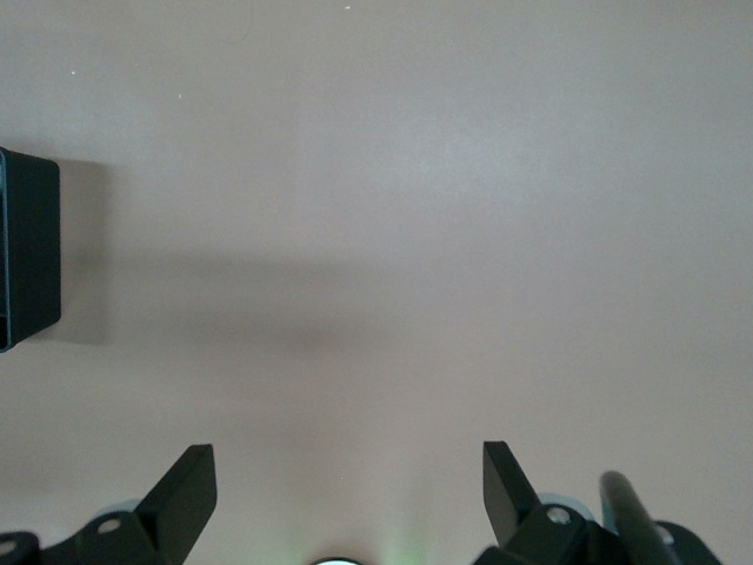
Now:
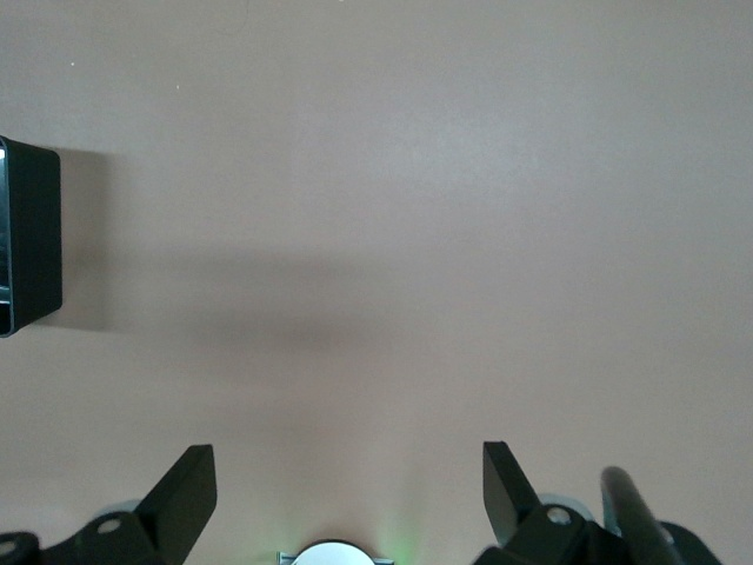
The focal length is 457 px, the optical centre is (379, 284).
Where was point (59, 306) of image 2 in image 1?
[58, 319]
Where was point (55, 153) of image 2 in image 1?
[55, 164]
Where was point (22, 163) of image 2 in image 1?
[21, 174]
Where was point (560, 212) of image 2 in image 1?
[570, 223]
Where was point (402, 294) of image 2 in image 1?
[409, 307]
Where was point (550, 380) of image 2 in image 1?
[559, 395]
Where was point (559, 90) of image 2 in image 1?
[569, 99]
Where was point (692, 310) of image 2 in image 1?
[705, 323]
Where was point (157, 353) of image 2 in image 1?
[157, 367]
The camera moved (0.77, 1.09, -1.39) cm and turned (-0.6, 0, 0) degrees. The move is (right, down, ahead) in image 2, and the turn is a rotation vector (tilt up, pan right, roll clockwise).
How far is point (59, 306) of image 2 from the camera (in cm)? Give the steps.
In image 1: (58, 319)
Lens distortion: small
With the camera's turn undone = (58, 319) rotated by (0.6, 0, 0) degrees = (58, 314)
Disparity in y = 314 - 306 = 8 px, too small to triangulate
Depth: about 64.3 cm
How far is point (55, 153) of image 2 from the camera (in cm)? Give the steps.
In image 1: (55, 164)
Lens distortion: small
With the camera's turn undone = (55, 164) rotated by (0.6, 0, 0) degrees = (54, 159)
Disparity in y = 159 - 153 = 6 px, too small to triangulate
Depth: about 60.4 cm
